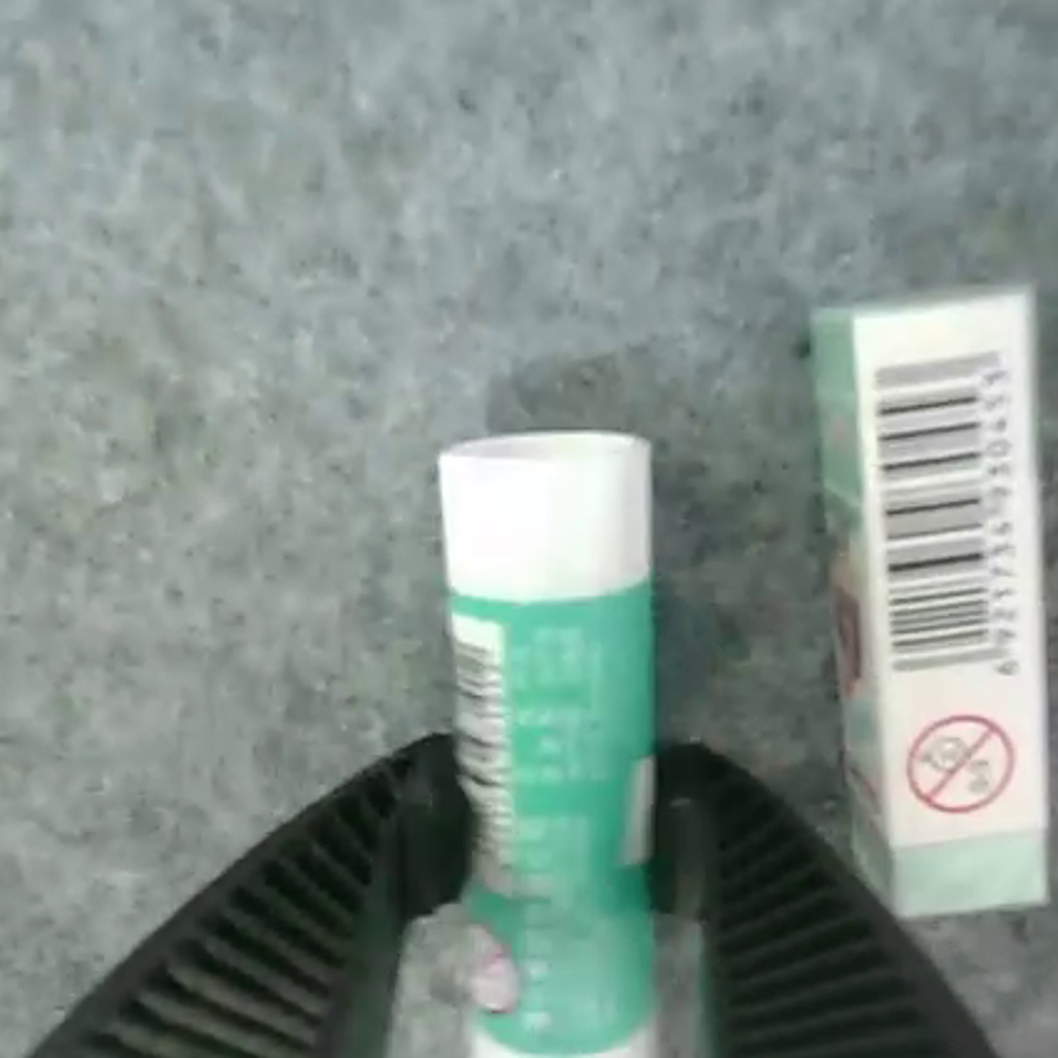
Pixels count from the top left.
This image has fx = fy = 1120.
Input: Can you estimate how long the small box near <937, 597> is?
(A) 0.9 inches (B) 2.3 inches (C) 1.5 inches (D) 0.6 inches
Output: (B)
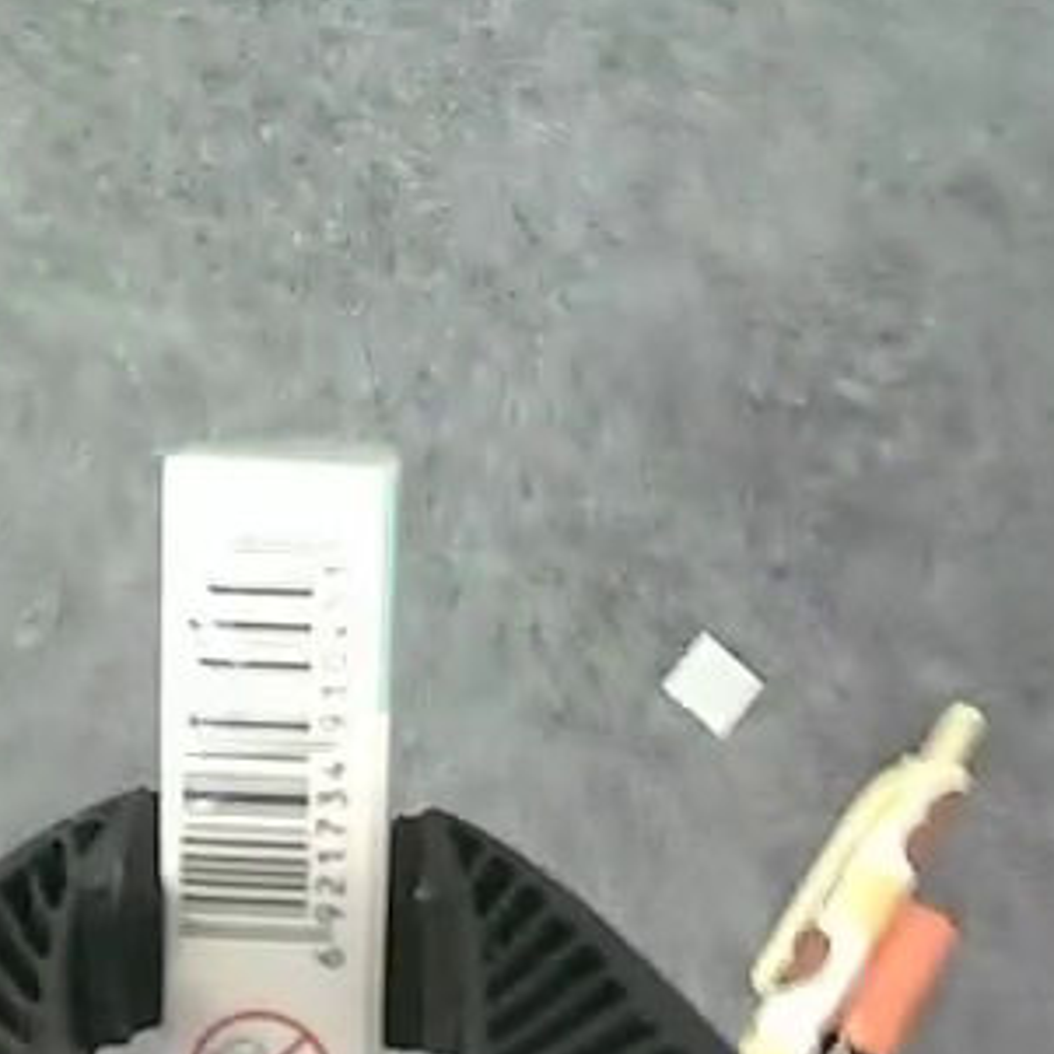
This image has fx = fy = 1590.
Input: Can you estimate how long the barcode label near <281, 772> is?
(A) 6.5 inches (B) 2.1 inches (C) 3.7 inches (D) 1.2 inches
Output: (D)
